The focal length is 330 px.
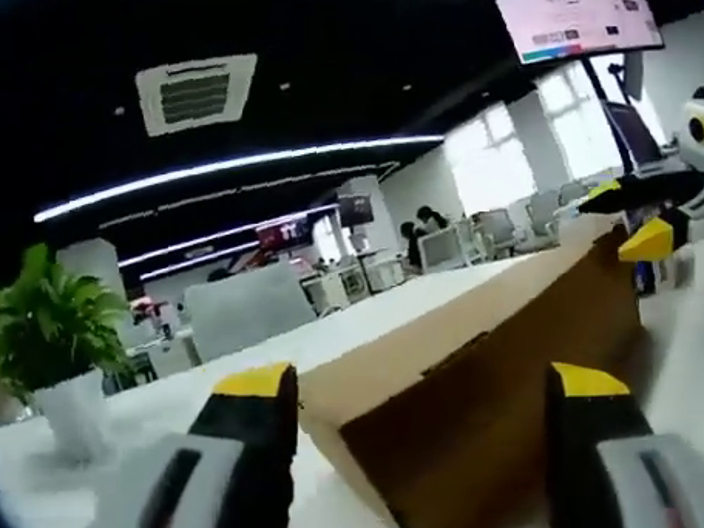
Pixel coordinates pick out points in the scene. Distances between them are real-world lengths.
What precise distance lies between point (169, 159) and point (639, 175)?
401.5 cm

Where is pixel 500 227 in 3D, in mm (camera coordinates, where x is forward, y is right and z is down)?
(4156, 2062, -485)

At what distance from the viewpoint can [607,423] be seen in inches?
2.25

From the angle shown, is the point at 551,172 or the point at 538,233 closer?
the point at 538,233

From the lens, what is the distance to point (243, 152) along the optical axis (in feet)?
12.609

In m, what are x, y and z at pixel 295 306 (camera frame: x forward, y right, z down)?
(1.205, -0.214, 0.160)

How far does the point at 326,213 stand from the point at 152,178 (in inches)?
129.63

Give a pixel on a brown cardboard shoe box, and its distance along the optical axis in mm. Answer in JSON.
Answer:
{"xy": [493, 388], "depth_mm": 130}

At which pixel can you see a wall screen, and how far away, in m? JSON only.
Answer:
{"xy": [568, 6], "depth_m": 0.564}

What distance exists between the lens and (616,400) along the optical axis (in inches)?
2.50

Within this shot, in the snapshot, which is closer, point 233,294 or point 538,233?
point 233,294

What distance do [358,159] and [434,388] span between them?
5703 millimetres

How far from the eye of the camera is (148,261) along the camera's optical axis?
17.446ft

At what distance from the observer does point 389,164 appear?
6.161 meters

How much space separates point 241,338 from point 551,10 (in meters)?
1.470

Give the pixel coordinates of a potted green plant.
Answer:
[51, 348]

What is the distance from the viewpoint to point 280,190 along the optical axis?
5905 mm

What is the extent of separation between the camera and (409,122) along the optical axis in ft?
15.376

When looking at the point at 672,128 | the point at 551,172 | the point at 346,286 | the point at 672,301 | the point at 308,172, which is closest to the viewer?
the point at 672,301

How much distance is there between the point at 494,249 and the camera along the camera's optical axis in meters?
4.021
